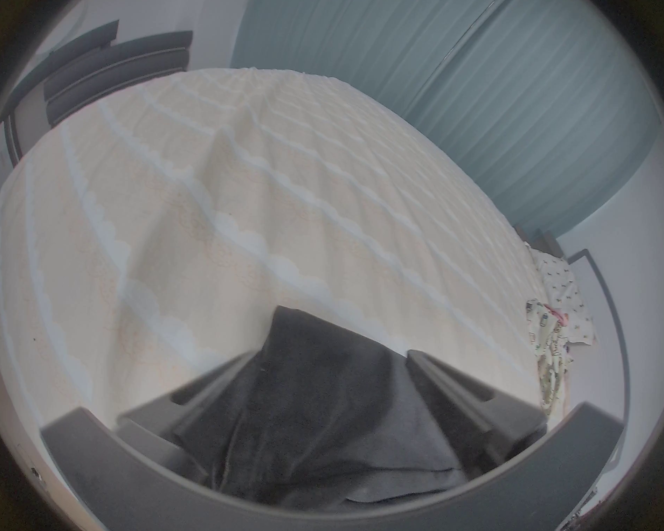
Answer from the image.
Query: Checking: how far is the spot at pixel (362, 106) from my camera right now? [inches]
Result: Estimated at 19.9 in.
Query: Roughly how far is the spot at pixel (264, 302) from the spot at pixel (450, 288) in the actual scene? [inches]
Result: I get 8.5 in.
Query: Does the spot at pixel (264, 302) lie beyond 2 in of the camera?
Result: yes
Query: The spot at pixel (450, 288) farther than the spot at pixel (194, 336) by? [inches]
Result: About 4.7 in further away.
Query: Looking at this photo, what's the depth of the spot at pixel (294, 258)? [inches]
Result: It's roughly 5.3 in from the lens.
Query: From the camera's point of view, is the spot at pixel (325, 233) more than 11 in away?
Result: no
